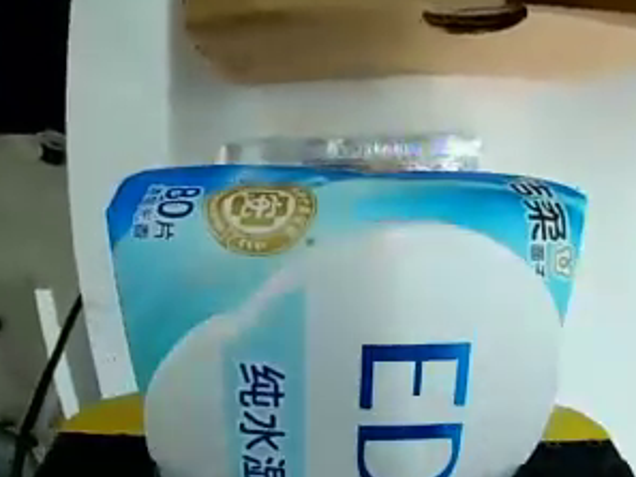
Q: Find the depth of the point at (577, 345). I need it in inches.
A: Maybe 8.1 in.
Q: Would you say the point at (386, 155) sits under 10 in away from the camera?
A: Yes
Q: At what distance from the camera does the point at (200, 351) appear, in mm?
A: Close to 69 mm.
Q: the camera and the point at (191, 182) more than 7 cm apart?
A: Yes
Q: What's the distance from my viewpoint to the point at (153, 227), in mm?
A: Around 78 mm.
